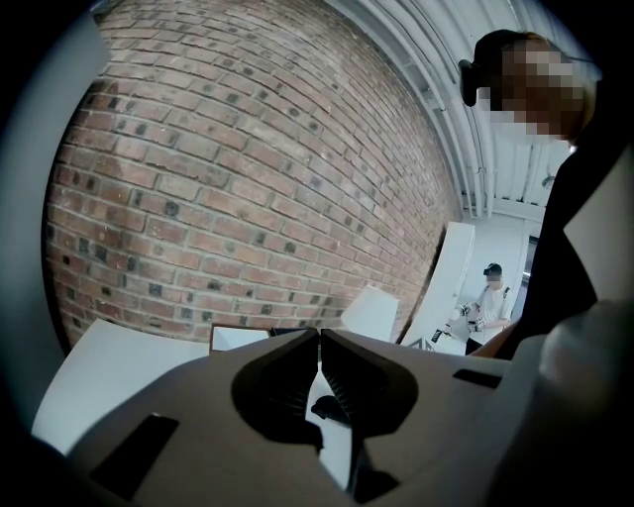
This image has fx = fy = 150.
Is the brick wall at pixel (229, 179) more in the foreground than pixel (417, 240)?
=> yes
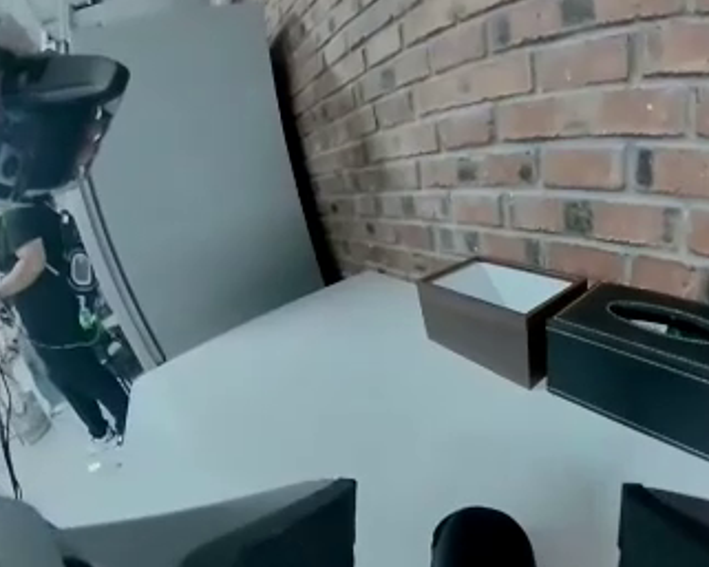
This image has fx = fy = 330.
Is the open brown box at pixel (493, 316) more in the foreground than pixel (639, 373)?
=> no
